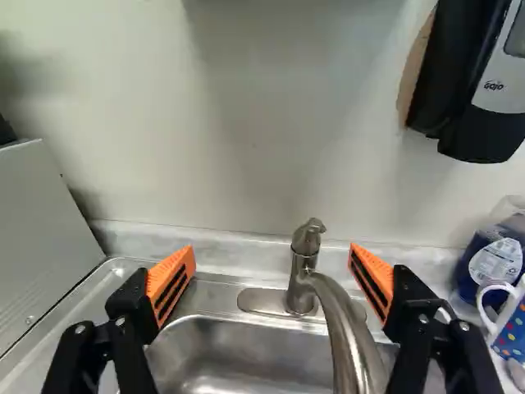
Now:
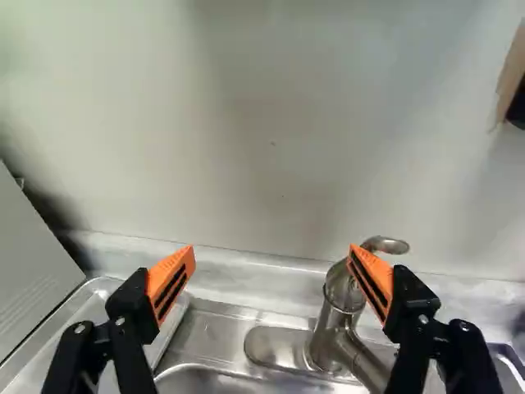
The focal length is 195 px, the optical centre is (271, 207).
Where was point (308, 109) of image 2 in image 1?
[277, 122]
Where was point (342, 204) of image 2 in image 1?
[307, 189]
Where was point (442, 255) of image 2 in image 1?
[383, 226]
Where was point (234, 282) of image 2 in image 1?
[229, 257]
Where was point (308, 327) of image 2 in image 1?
[285, 287]
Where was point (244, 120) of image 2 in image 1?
[235, 130]
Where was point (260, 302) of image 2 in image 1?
[250, 273]
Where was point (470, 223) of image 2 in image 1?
[397, 200]
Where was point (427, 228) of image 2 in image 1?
[368, 205]
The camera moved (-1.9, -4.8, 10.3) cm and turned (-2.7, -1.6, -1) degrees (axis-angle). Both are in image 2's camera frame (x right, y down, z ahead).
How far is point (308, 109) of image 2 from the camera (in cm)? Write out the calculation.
Same point in image 1: (277, 122)
Lens distortion: small
With the camera's turn undone = (277, 122) rotated by (2.7, 1.6, 1) degrees = (284, 111)
Parallax in x = 284 − 308 = -24 px
Pixels from centre = 284 − 271 = 13 px
Depth = (focal length × move right − pixels from centre × move ahead) ÷ parallax = (195 × (-1.9) − 13 × 10.3) ÷ (-24) = (-370.5 − 133.9) ÷ (-24) = -504.4 ÷ (-24) = 21.0 cm
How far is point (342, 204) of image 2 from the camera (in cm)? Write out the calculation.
Same point in image 1: (307, 189)
Lens distortion: small
With the camera's turn undone = (307, 189) rotated by (2.7, 1.6, 1) degrees = (313, 180)
Parallax in x = 313 − 342 = -29 px
Pixels from centre = 313 − 271 = 42 px
Depth = (focal length × move right − pixels from centre × move ahead) ÷ parallax = (195 × (-1.9) − 42 × 10.3) ÷ (-29) = (-370.5 − 432.6) ÷ (-29) = -803.1 ÷ (-29) = 27.7 cm
